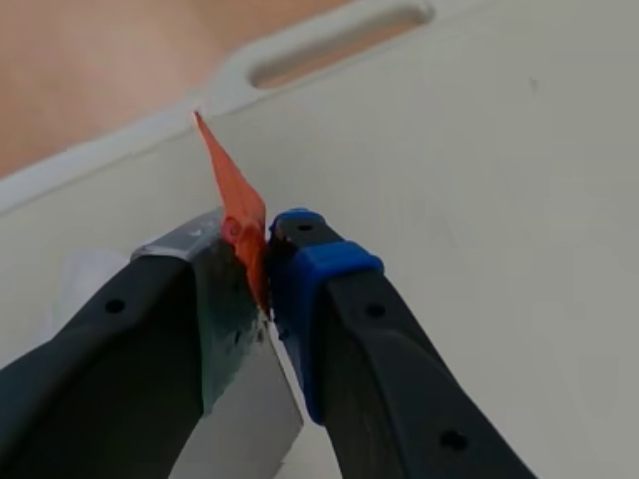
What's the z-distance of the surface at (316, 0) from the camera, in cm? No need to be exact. 63 cm
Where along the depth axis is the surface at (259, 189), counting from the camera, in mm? 294 mm
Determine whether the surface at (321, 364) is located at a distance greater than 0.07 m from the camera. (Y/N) Y
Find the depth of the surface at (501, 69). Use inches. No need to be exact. 12 in
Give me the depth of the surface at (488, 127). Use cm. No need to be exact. 29 cm
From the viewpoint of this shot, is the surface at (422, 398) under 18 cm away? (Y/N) Y
